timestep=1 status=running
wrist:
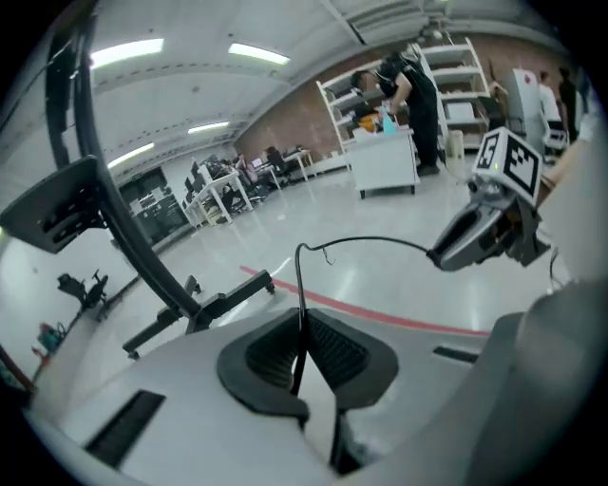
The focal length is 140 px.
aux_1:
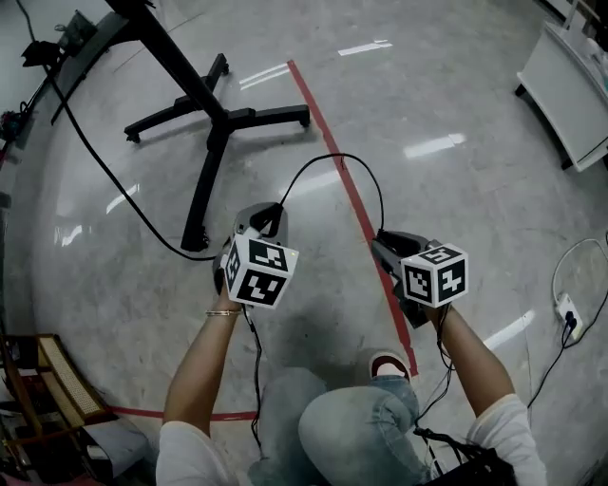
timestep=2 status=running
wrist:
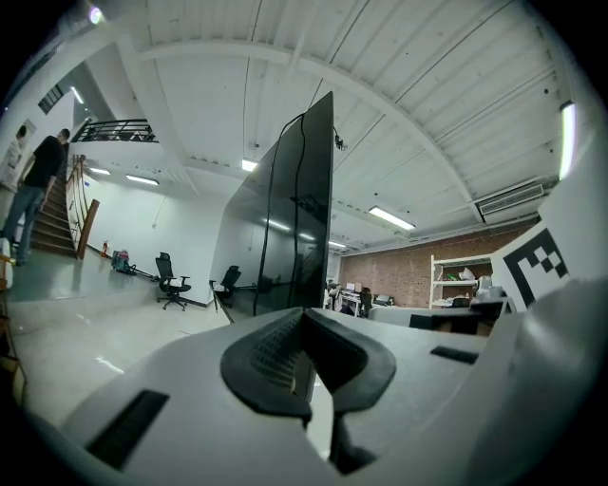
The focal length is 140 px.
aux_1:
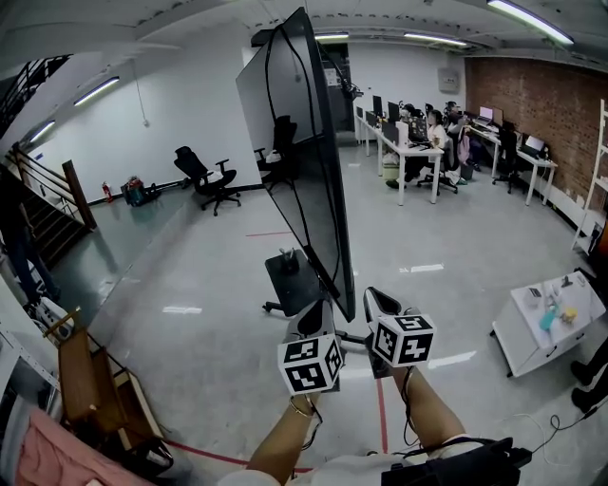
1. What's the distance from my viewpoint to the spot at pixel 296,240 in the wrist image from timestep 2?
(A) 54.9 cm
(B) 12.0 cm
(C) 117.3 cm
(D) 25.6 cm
(D) 25.6 cm
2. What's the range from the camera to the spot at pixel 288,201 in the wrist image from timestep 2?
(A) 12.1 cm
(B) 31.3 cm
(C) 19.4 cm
(B) 31.3 cm
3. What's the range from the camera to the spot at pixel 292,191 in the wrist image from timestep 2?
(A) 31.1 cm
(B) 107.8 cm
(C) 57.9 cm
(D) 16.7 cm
(A) 31.1 cm
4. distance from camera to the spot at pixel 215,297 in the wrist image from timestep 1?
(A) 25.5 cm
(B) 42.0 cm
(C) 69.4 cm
(B) 42.0 cm
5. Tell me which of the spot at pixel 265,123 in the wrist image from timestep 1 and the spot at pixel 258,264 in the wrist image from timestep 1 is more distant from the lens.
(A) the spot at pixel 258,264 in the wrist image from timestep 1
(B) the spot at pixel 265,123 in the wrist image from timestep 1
(B) the spot at pixel 265,123 in the wrist image from timestep 1
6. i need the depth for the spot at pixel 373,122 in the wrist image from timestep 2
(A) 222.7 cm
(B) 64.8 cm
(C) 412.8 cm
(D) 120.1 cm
(D) 120.1 cm
